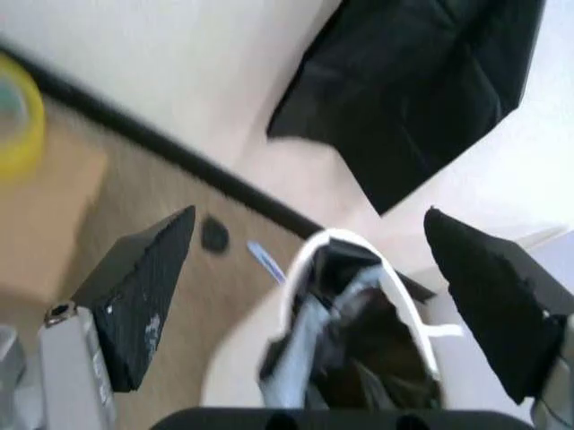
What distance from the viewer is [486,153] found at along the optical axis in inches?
22.52

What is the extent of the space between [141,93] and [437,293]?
0.94 meters

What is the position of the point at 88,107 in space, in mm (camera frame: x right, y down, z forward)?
(-351, -143, 503)

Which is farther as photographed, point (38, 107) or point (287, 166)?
point (287, 166)

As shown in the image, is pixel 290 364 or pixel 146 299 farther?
pixel 290 364

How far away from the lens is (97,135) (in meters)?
0.52

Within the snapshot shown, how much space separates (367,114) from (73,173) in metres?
0.46

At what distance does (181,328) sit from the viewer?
492mm

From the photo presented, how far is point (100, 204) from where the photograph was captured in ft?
1.58

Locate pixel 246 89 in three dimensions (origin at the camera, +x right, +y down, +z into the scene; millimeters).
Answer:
(-70, -160, 485)

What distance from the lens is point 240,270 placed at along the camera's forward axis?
1.979 feet

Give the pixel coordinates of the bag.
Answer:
(359,332)

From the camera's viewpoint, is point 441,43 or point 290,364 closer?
point 290,364

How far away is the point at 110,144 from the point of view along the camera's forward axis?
0.53 m

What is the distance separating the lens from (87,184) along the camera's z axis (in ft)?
1.39

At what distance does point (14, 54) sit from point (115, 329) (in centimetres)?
57.7

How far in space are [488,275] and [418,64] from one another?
39.4 centimetres

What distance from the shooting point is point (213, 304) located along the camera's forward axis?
0.54 meters
